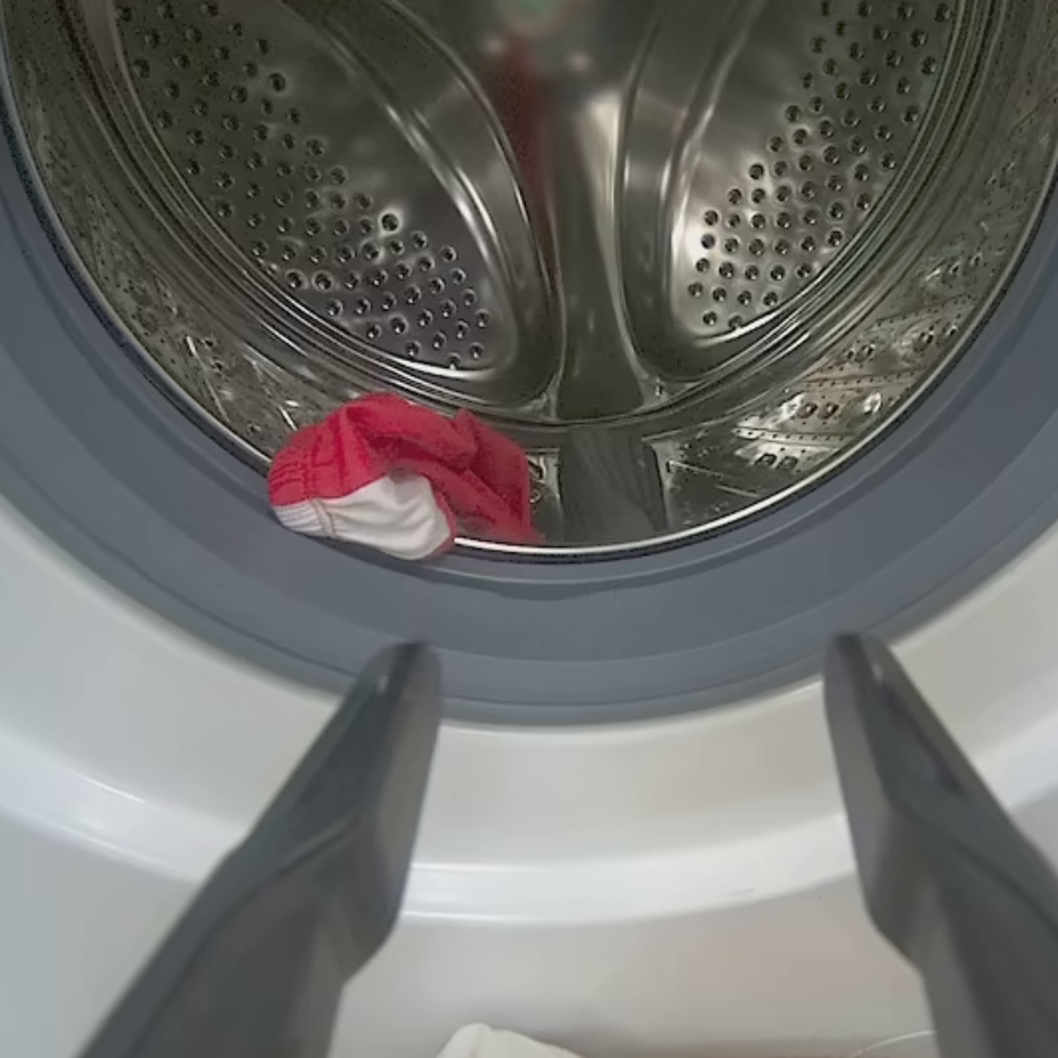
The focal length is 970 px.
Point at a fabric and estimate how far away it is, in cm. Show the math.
Position in the image: (393, 479)
Endpoints: (391, 555), (424, 409)
Apparent size = sqrt((424 - 391)^2 + (555 - 409)^2) = 150 px
Actual size: about 5.3 cm
Distance = focal length * actual size / apparent size = 970 * 5.3 / 150 = 34.3 cm
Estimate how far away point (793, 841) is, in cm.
35.6
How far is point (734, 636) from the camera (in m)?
0.307
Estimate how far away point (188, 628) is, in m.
0.284
